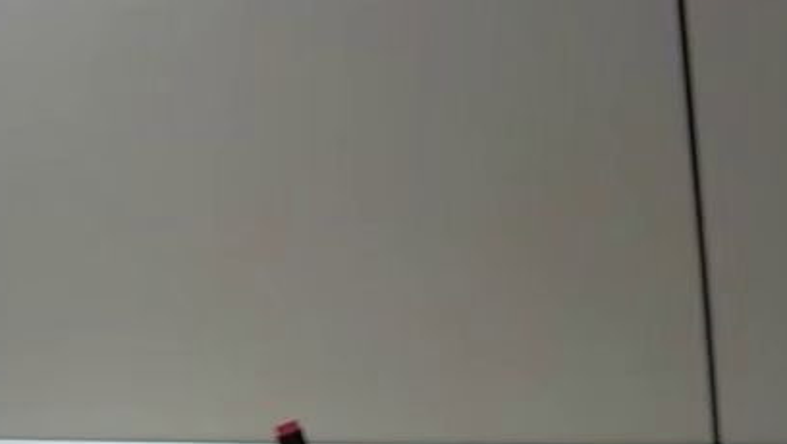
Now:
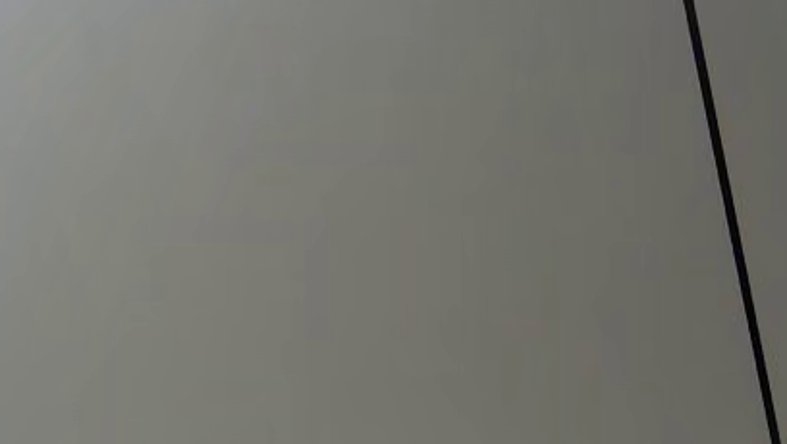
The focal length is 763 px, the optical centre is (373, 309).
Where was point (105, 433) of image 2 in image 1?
[149, 185]
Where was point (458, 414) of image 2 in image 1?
[438, 174]
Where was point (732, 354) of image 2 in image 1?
[666, 128]
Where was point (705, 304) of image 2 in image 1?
[647, 84]
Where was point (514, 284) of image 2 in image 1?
[487, 62]
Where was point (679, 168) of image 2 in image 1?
out of view
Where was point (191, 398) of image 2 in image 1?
[219, 157]
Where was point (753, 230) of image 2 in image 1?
[694, 18]
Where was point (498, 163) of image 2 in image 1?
out of view
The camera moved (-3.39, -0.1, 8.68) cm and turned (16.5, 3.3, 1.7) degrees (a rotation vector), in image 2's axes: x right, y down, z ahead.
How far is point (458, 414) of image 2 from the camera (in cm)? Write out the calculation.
In image 1: (438, 174)
Lens distortion: small
Corrected for the turn = (438, 174) rotated by (-16.5, -3.3, -1.7) degrees = (392, 394)
Shift in x = 392 - 458 = -66 px
Pixels from centre = 392 - 373 = 19 px
Depth = (focal length × move right - pixels from centre × move ahead) / shift = (763 × (-3.39) - 19 × 8.68) / (-66) = (-2586.57 - 164.92) / (-66) = -2751.49 / (-66) = 41.7 cm
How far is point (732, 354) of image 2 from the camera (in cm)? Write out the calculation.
In image 1: (666, 128)
Lens distortion: small
Corrected for the turn = (666, 128) rotated by (-16.5, -3.3, -1.7) degrees = (607, 345)
Shift in x = 607 - 732 = -125 px
Pixels from centre = 607 - 373 = 234 px
Depth = (focal length × move right - pixels from centre × move ahead) / shift = (763 × (-3.39) - 234 × 8.68) / (-125) = (-2586.57 - 2031.12) / (-125) = -4617.69 / (-125) = 36.9 cm
